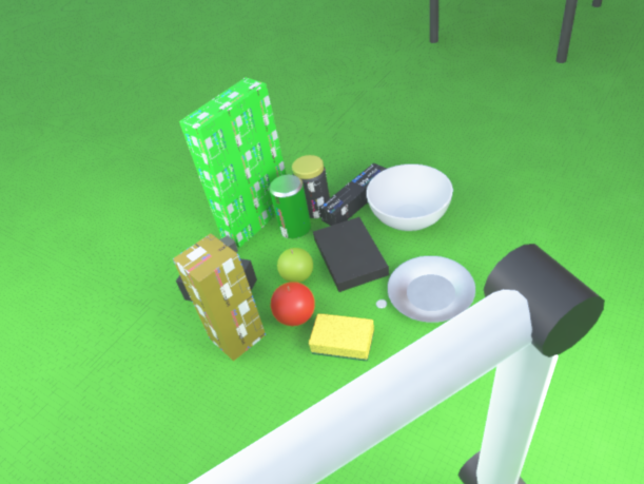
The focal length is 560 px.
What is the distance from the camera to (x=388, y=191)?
3.885 ft

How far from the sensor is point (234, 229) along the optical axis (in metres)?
1.125

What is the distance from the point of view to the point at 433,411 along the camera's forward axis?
84.6 cm

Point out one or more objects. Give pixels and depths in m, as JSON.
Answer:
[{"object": "box", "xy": [236, 157], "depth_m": 1.055}, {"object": "can", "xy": [290, 206], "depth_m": 1.090}, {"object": "jar", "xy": [312, 182], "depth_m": 1.121}, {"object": "sponge", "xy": [342, 336], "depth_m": 0.926}]

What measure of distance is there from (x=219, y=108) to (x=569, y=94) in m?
0.915

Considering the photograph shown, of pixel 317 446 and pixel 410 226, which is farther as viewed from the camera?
pixel 410 226

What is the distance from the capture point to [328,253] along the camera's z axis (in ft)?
3.534

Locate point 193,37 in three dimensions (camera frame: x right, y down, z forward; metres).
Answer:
(-0.441, -0.703, 1.939)

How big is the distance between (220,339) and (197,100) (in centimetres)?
91.2

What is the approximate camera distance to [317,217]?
3.904 feet

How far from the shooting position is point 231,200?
108.7 cm

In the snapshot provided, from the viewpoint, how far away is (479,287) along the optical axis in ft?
3.291

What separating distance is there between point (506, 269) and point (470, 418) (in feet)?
1.601

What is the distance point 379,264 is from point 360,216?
6.71 inches

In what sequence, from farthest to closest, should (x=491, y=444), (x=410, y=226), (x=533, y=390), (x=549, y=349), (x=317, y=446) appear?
(x=410, y=226), (x=491, y=444), (x=533, y=390), (x=549, y=349), (x=317, y=446)

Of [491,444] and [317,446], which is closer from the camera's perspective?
[317,446]

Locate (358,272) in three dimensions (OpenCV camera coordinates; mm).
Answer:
(69, 56, 1032)

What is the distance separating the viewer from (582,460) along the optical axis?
2.507 feet
